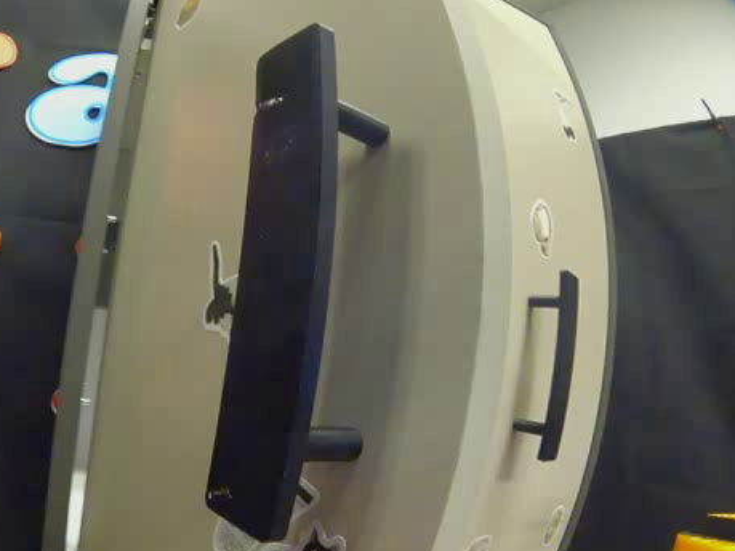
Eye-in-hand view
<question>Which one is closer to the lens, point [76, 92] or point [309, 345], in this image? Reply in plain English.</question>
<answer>Point [309, 345], it seems.</answer>
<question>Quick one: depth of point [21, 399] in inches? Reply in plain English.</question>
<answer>22.7 in.</answer>
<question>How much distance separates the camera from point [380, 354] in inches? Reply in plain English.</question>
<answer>6.0 in.</answer>
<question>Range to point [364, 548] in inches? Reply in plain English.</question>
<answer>Its depth is about 5.2 in.</answer>
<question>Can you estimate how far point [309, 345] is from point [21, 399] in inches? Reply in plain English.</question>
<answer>My estimate is 26.6 in.</answer>
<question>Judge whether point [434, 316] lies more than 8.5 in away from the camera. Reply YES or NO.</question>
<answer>NO</answer>
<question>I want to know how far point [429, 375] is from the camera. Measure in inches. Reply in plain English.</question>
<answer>5.4 in, roughly.</answer>
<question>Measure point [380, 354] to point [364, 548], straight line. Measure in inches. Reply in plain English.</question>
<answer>2.5 in</answer>
